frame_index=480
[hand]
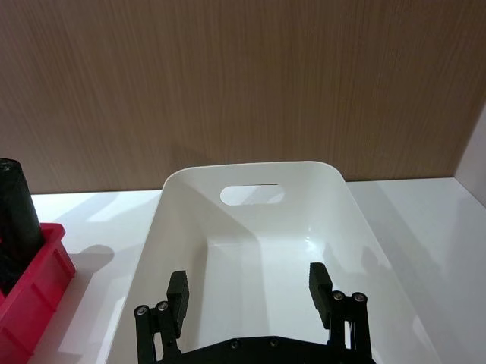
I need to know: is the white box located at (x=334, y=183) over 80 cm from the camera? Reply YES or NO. NO
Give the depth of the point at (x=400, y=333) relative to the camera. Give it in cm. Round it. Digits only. 21
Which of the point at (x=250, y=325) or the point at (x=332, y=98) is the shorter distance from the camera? point at (x=250, y=325)
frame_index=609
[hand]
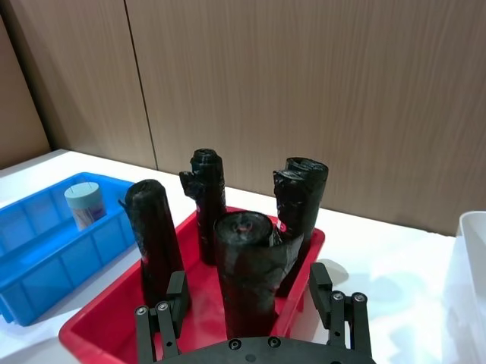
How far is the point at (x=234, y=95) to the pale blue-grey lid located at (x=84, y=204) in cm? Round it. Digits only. 30
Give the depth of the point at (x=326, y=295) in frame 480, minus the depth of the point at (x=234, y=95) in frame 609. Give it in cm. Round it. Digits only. -39
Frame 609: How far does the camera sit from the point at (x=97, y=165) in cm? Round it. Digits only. 76
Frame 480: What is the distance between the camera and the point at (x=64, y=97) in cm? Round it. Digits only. 43
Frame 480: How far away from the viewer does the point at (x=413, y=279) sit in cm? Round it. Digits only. 35
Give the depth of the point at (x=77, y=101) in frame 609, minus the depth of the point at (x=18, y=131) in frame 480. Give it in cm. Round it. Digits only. 29
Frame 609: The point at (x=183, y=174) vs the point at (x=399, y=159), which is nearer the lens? point at (x=183, y=174)
